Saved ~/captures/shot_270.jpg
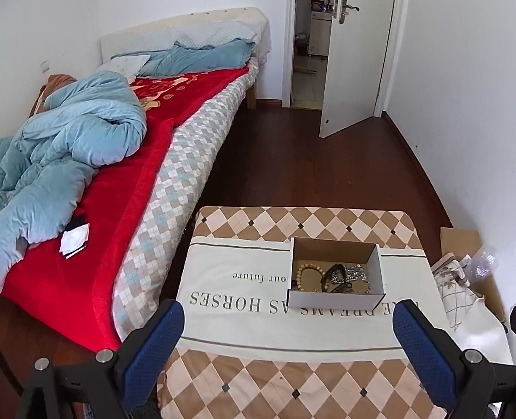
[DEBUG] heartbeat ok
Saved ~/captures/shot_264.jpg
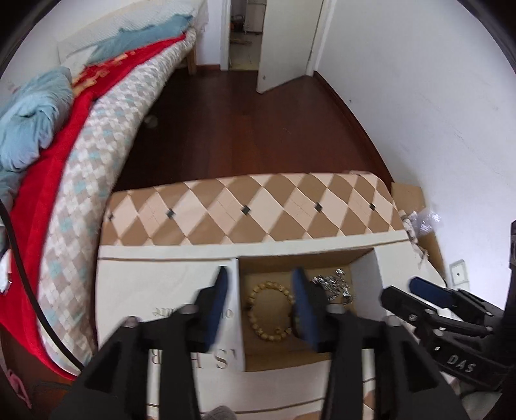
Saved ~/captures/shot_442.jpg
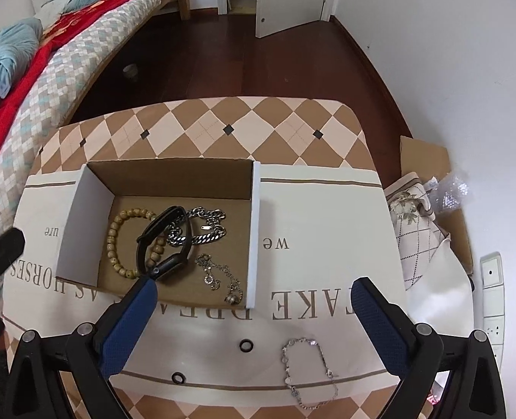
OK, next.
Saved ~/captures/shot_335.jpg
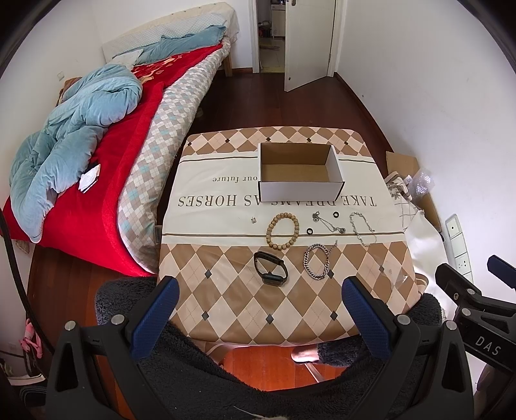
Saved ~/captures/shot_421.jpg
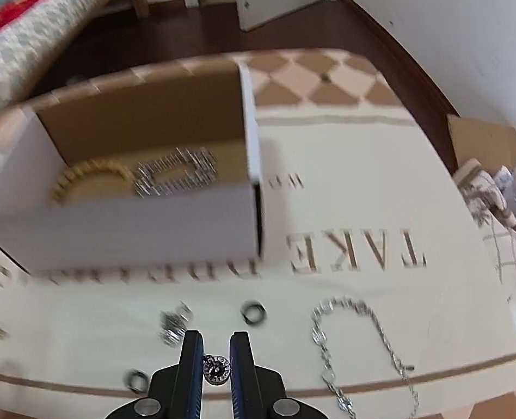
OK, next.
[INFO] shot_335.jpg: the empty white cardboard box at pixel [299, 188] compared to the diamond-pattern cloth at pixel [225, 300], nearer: The diamond-pattern cloth.
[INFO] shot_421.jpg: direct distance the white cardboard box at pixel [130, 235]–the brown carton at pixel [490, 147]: 76.2 centimetres.
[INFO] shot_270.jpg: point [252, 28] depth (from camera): 166.3 centimetres.
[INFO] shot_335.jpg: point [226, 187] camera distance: 47.0 centimetres.
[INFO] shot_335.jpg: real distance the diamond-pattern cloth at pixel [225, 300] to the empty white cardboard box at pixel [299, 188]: 26.9 centimetres.
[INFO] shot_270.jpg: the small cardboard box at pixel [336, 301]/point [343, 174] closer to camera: The small cardboard box at pixel [336, 301].
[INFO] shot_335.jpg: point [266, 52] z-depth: 229.0 centimetres.
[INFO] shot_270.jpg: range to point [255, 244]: 58.8 centimetres.
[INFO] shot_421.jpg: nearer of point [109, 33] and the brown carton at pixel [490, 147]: The brown carton at pixel [490, 147].
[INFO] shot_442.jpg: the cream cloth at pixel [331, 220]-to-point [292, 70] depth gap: 81.8 centimetres.
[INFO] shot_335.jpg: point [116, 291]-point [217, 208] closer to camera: Point [116, 291].
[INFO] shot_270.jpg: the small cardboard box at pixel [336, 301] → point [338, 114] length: 169.4 centimetres.
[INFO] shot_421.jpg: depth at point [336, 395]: 15.9 centimetres.
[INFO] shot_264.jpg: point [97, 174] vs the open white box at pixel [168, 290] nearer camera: The open white box at pixel [168, 290].
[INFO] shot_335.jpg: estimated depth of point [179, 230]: 41.9 centimetres.
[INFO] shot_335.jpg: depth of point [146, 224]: 45.9 centimetres.
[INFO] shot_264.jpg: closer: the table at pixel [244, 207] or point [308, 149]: The table at pixel [244, 207].
